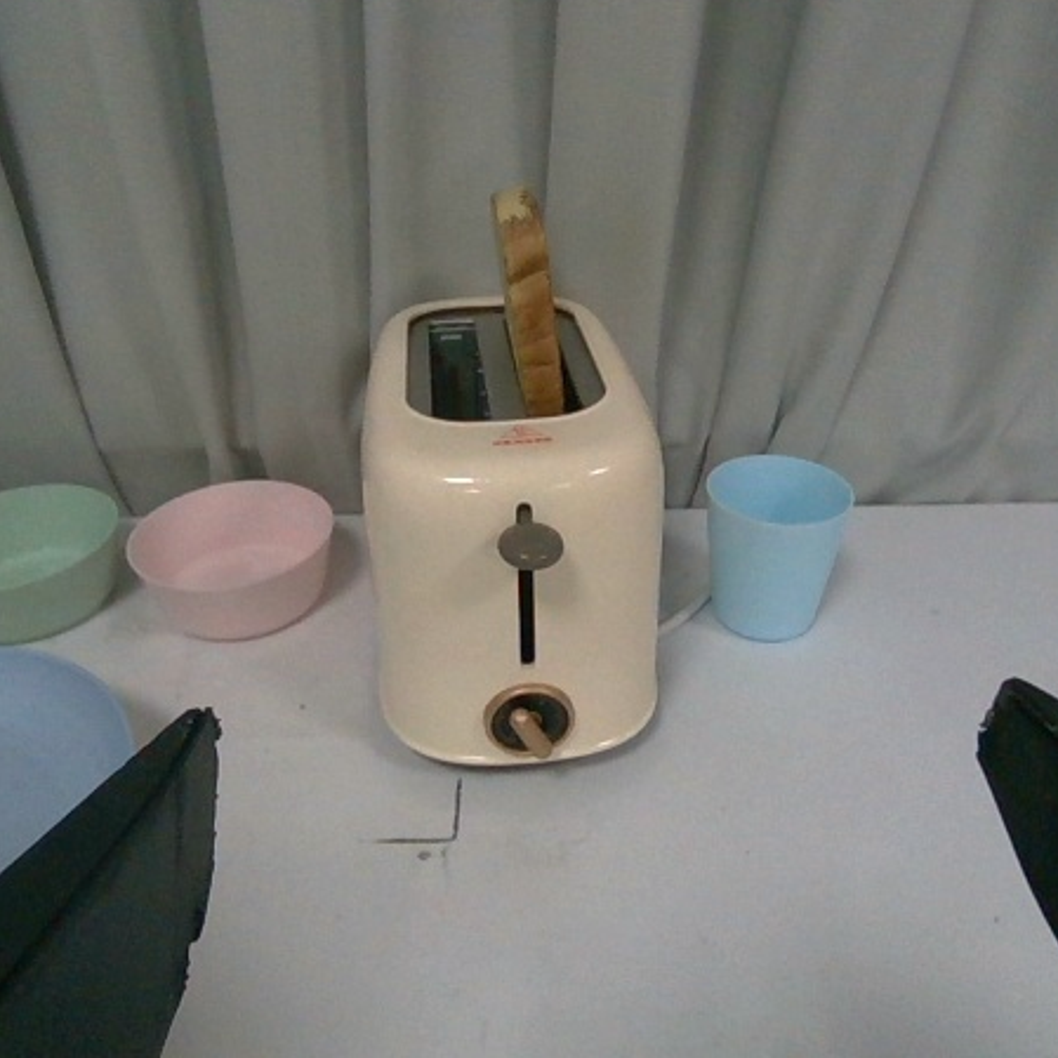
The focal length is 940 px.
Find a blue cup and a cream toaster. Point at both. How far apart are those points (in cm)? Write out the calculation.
Blue cup: at (781, 576), depth ≈ 48.4 cm
Cream toaster: at (514, 526), depth ≈ 35.2 cm
Difference across the image ≈ 14.4 cm
Depth difference = 48.4 - 35.2 = 13.2 cm
Straight-line distance = √(difference across the image² + depth difference²) = √(14.4² + 13.2²) = 19.5 cm
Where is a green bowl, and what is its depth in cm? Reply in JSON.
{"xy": [38, 538], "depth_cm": 59.8}
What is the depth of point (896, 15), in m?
0.442
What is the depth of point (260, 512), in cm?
59.5
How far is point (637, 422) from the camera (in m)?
0.390
